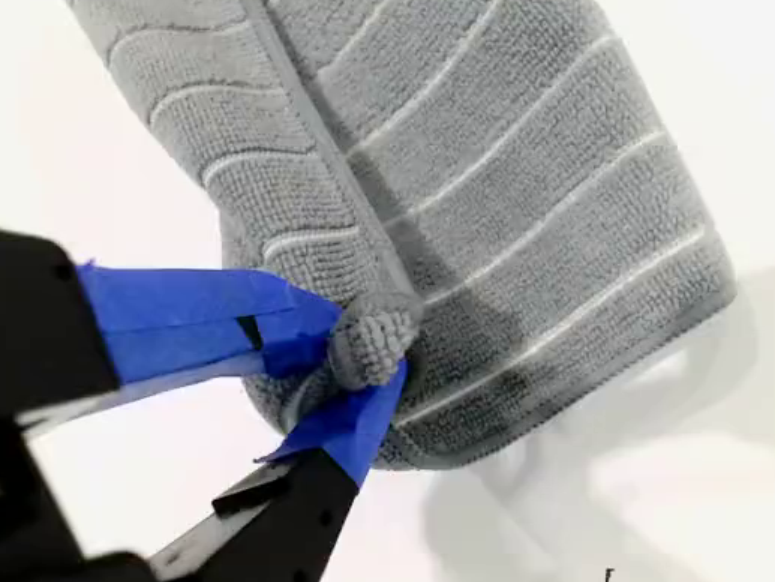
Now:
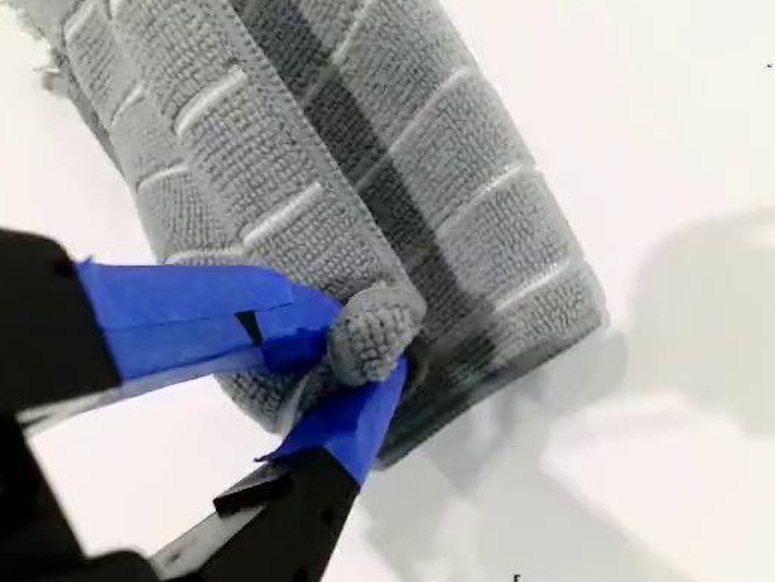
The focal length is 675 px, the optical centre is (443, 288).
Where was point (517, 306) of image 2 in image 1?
[643, 278]
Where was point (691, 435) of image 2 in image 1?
out of view
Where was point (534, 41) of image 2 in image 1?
[669, 20]
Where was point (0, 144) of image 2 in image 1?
[127, 119]
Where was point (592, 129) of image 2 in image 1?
[724, 109]
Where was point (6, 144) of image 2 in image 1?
[133, 119]
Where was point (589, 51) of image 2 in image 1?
[727, 31]
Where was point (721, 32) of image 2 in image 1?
out of view
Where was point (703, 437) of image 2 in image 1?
out of view
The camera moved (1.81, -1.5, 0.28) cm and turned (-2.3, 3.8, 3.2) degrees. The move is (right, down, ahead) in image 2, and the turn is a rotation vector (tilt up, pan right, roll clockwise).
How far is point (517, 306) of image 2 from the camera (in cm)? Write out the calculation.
In image 1: (643, 278)
Lens distortion: small
Corrected for the turn = (643, 278) rotated by (2.3, -3.8, -3.2) degrees = (594, 242)
Disparity in x = 594 - 517 = 77 px
Pixels from centre = 594 - 443 = 151 px
Depth = (focal length * move right - pixels from centre * move ahead) / disparity = (675 * 1.81 - 151 * 0.28) / 77 = (1221.75 - 42.28) / 77 = 1179.47 / 77 = 15.3 cm
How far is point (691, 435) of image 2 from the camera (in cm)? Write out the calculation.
In image 1: out of view, so can't triangulate
Depth by eye: about 16.3 cm
